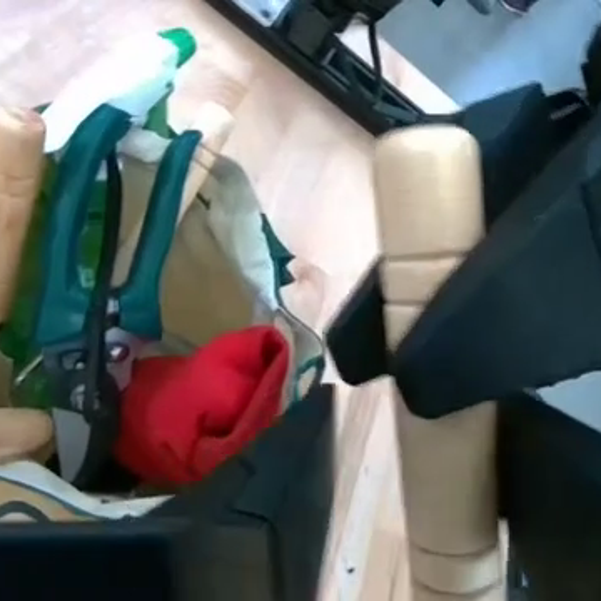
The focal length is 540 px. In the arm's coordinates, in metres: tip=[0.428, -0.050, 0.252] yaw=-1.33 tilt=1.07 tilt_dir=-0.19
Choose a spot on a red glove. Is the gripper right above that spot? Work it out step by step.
Red glove: pixel (207, 401)
Where the gripper would land: (403, 399)
Gap right in the picture: about 0.004 m
Gap up in the picture: about 0.040 m
Picture right, in the arm's axes = (cos(yaw), sin(yaw)) = (cos(-1.33), sin(-1.33)) = (0.238, -0.971)
Picture up, in the arm's axes = (-sin(yaw), cos(yaw)) = (0.971, 0.238)
Move = gap right * picture right + gap up * picture up = 0.004 * (0.238, -0.971) + 0.040 * (0.971, 0.238) = (0.040, 0.006) m
Goal = tip + move = (0.428, -0.050) + (0.040, 0.006) = (0.468, -0.044) m
Length of the move = sqrt(0.040^2 + 0.006^2) = 0.040 m
Lined up (within 0.02 m)? 0.040 >= 0.02, so no
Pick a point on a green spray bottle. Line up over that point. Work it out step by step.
Green spray bottle: pixel (156, 60)
Where the gripper would land: (403, 399)
Gap right in the picture: about -0.055 m
Gap up in the picture: about 0.167 m
Picture right, in the arm's axes = (cos(yaw), sin(yaw)) = (cos(-1.33), sin(-1.33)) = (0.238, -0.971)
Picture up, in the arm's axes = (-sin(yaw), cos(yaw)) = (0.971, 0.238)
Move = gap right * picture right + gap up * picture up = -0.055 * (0.238, -0.971) + 0.167 * (0.971, 0.238) = (0.149, 0.093) m
Goal = tip + move = (0.428, -0.050) + (0.149, 0.093) = (0.577, 0.043) m
Length of the move = sqrt(0.149^2 + 0.093^2) = 0.176 m
Lined up already (within 0.02 m)? 0.176 >= 0.02, so no
